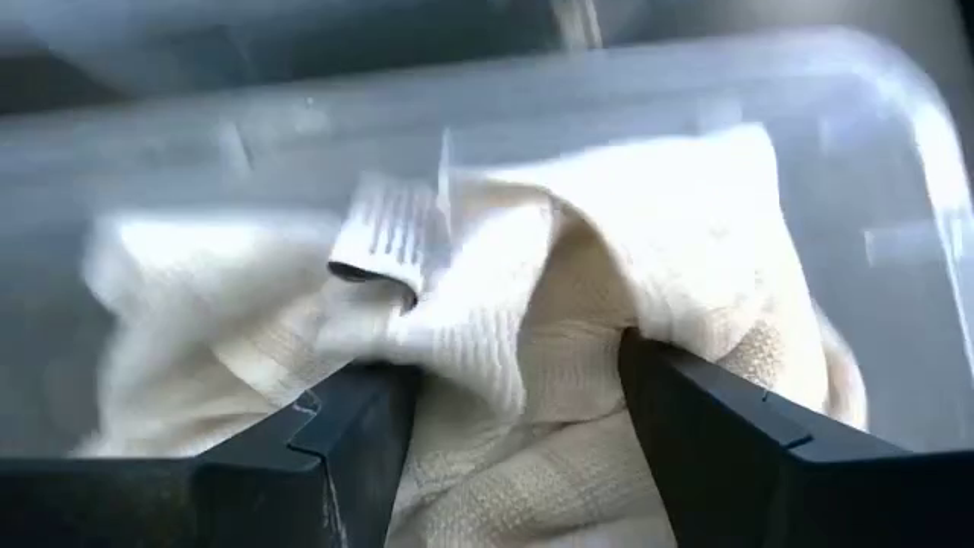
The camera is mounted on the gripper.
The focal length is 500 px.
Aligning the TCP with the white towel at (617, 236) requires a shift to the right.
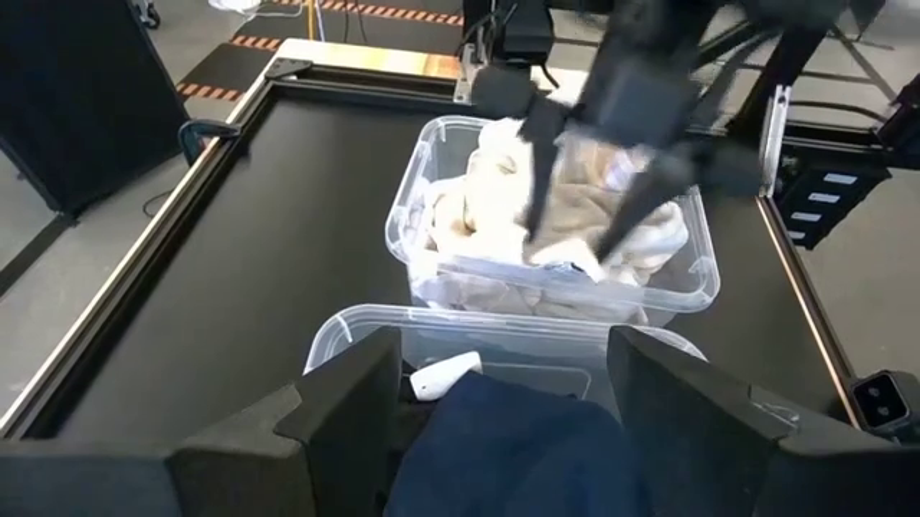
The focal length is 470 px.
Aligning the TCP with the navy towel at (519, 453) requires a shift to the right.
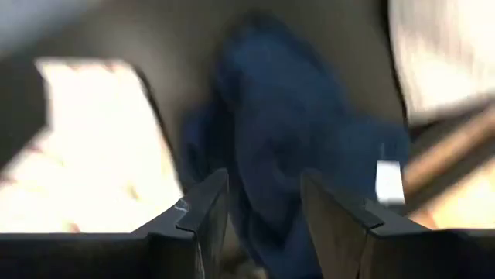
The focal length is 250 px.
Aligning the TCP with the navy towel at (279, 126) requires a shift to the right.
